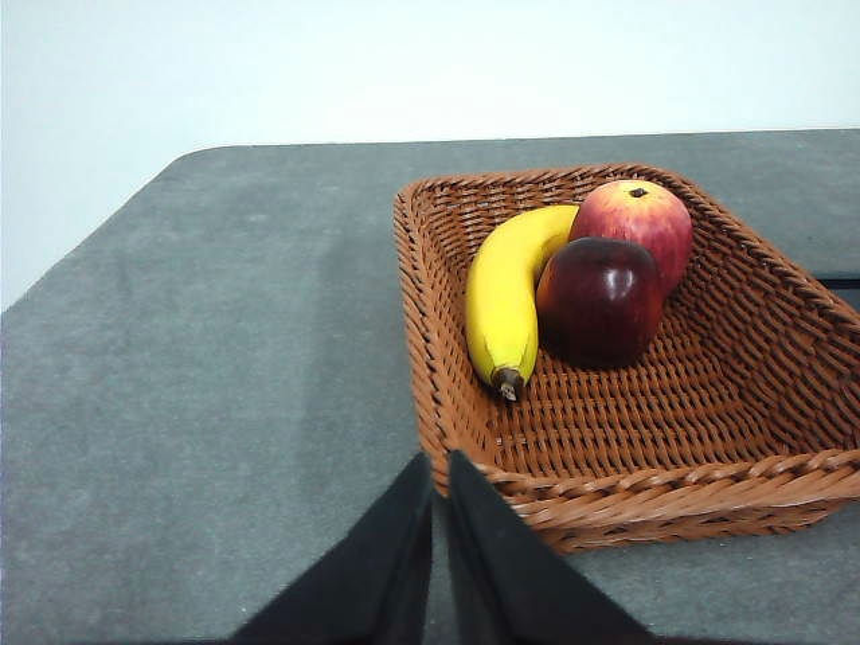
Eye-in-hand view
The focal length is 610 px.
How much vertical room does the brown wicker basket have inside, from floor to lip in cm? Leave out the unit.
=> 5.5
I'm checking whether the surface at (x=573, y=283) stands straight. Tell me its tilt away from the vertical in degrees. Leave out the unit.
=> 36
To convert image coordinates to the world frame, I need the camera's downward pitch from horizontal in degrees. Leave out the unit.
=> 33
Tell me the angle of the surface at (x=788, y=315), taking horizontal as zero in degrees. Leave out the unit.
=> 68
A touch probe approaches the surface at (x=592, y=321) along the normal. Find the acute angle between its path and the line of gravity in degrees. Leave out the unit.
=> 80
